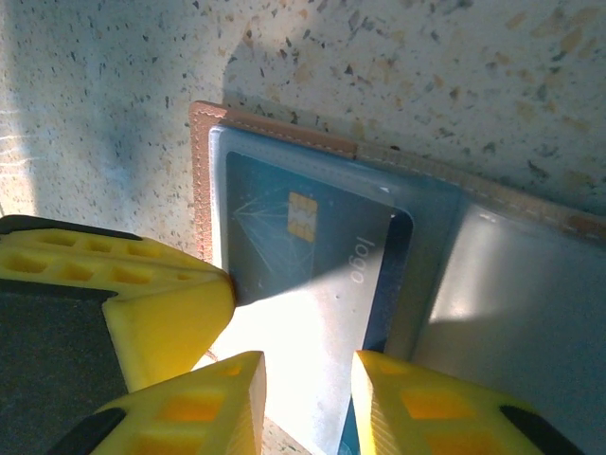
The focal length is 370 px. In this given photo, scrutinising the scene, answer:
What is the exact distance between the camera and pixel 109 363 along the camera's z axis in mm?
85

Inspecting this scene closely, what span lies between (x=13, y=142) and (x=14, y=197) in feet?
0.230

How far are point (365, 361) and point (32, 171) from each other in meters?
0.279

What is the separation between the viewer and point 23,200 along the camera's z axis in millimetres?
298

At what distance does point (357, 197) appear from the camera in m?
0.076

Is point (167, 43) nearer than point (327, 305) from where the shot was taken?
No

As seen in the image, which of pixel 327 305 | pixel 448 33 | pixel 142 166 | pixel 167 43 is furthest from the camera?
pixel 142 166

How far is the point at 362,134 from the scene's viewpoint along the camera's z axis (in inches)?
3.38

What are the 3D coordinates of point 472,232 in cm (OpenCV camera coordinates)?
(3.2, 0.0, 7.0)

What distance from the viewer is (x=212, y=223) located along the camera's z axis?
0.120 metres

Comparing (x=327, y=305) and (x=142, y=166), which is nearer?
(x=327, y=305)

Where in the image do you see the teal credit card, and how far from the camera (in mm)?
(284, 237), 94 mm

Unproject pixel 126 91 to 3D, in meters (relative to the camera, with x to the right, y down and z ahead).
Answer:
(-0.070, -0.055, 0.146)

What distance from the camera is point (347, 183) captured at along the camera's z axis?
2.99 inches

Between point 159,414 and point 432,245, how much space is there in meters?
0.059

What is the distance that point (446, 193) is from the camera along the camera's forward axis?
70 mm

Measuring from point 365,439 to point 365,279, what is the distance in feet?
0.113

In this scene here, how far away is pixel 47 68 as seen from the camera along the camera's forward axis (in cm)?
18.7
